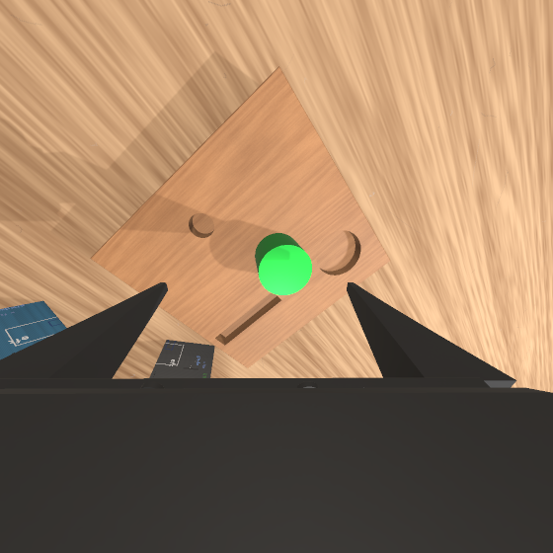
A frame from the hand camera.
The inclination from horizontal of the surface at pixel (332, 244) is 0°.
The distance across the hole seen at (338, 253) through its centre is 4 cm.
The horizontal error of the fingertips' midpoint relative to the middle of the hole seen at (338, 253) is 7 cm.
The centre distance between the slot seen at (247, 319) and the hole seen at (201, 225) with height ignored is 9 cm.
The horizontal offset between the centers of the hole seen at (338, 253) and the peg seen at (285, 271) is 5 cm.
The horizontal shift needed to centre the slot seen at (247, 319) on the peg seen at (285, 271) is 6 cm.
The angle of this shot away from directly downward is 26°.
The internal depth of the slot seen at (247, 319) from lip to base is 1 cm.
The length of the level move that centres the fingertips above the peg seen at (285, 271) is 2 cm.
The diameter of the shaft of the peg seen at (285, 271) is 3 cm.
